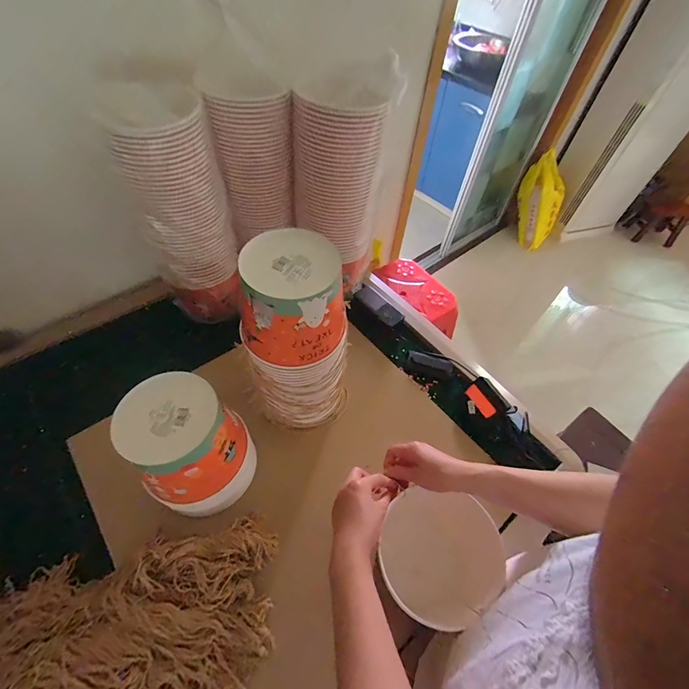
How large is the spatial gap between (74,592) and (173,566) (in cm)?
14.9

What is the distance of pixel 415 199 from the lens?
94.13 inches

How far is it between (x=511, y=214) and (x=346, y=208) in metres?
1.884

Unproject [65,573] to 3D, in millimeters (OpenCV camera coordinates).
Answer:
(-415, 341, 515)

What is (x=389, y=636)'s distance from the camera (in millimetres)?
363

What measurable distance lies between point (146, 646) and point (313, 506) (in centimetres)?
28.6

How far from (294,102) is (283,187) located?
0.146 m

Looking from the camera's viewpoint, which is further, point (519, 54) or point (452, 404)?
point (519, 54)

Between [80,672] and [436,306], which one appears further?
[436,306]

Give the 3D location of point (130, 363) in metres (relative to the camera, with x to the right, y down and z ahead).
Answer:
(-0.505, 0.045, 0.814)

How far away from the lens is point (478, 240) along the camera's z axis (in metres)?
2.383

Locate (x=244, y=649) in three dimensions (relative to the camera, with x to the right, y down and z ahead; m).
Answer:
(-0.135, 0.411, 0.467)

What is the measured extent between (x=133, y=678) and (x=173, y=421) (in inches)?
11.89

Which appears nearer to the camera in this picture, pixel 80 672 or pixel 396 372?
pixel 80 672

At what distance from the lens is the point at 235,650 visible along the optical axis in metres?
0.463

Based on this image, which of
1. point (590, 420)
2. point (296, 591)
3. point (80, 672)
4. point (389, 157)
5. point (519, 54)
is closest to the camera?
point (80, 672)

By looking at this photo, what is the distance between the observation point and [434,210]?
97.36 inches

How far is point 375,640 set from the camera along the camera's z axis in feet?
1.175

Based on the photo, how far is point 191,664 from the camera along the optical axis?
0.438 meters

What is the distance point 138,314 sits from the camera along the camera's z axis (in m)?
0.816

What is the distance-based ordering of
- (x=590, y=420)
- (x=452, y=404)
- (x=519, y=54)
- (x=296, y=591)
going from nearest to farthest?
(x=296, y=591), (x=452, y=404), (x=590, y=420), (x=519, y=54)

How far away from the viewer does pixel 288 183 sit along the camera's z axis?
665 millimetres

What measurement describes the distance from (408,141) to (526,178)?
3.421 ft
